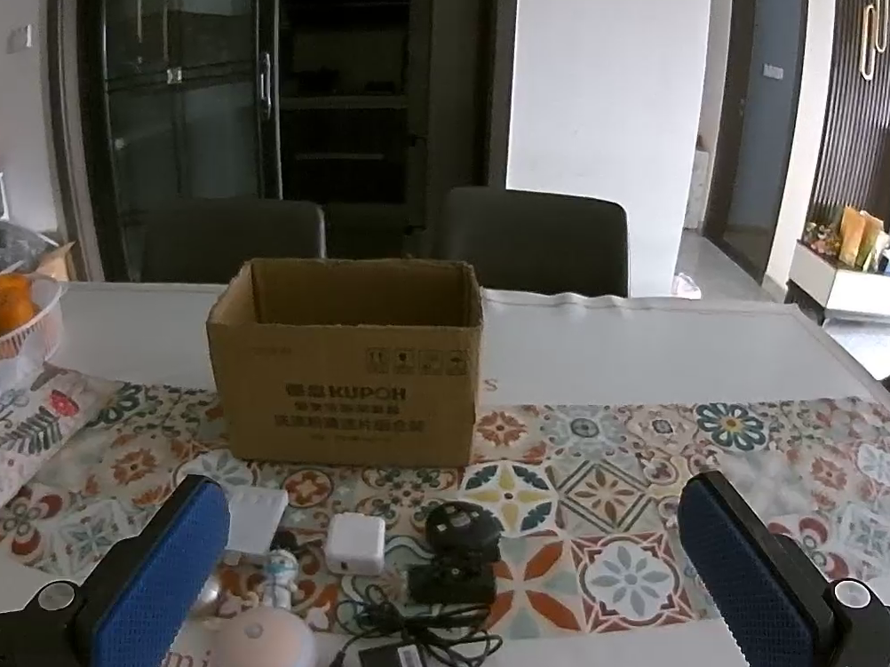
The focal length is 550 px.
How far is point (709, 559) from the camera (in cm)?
9.1
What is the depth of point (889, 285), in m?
2.14
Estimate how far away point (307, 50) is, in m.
2.47
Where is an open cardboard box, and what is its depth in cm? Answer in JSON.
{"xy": [350, 369], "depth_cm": 44.0}
